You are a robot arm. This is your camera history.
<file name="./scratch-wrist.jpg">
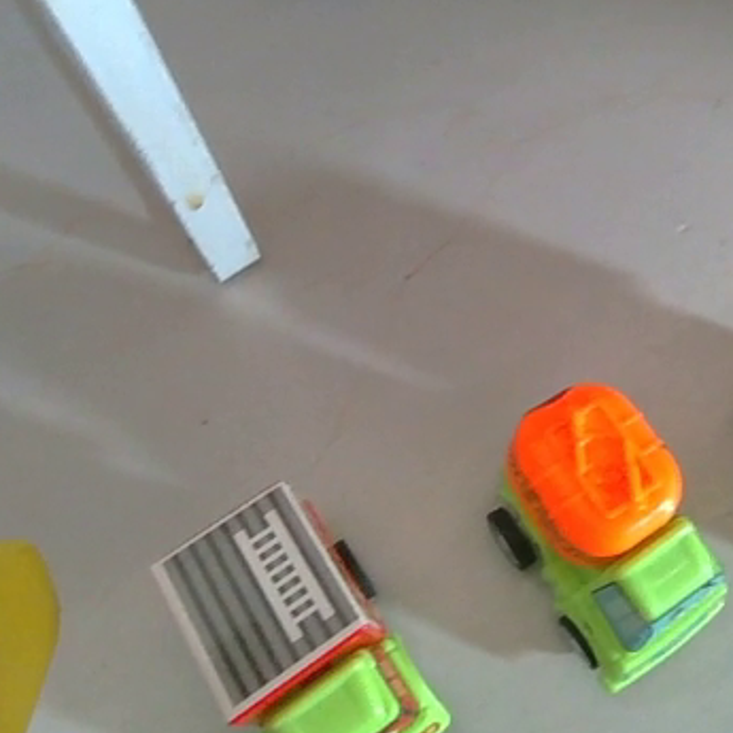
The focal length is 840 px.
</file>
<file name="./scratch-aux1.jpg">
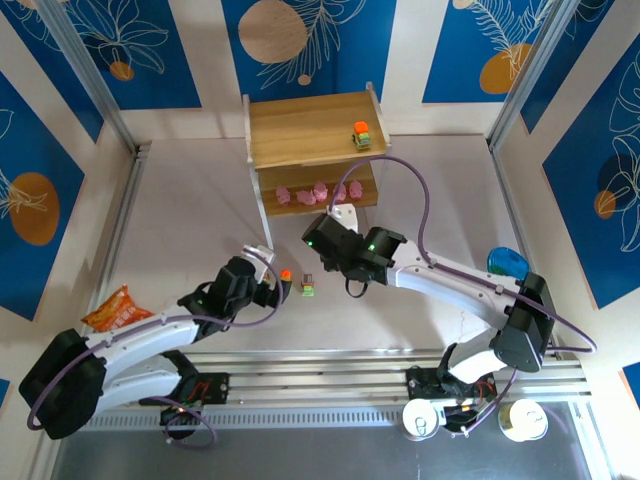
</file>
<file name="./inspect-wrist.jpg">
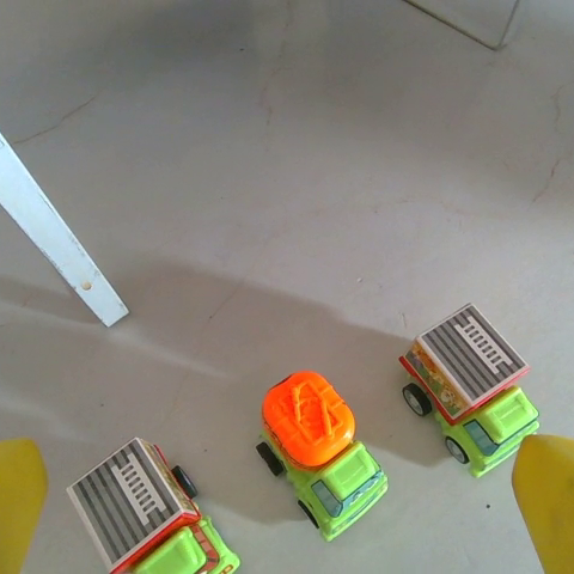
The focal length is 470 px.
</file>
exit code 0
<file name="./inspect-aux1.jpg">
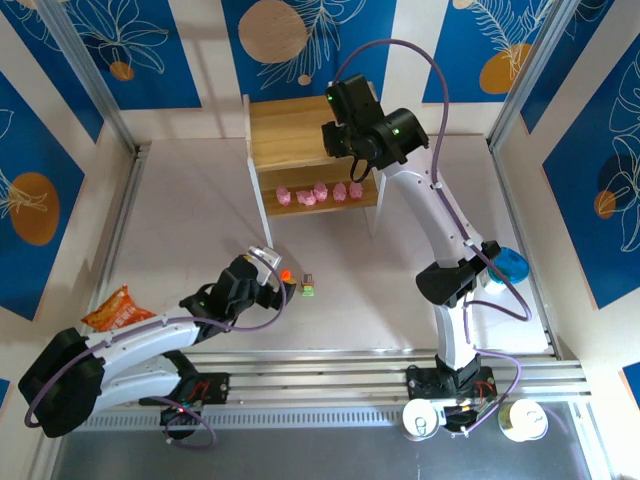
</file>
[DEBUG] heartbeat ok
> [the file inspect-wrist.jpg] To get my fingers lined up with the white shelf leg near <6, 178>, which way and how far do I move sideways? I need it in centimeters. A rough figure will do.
8 left
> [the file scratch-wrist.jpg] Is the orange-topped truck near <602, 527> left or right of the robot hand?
right
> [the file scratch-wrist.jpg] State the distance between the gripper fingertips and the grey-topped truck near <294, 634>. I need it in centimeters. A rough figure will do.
5
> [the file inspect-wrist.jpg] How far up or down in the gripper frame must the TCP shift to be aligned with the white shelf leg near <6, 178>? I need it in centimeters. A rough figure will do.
4 up
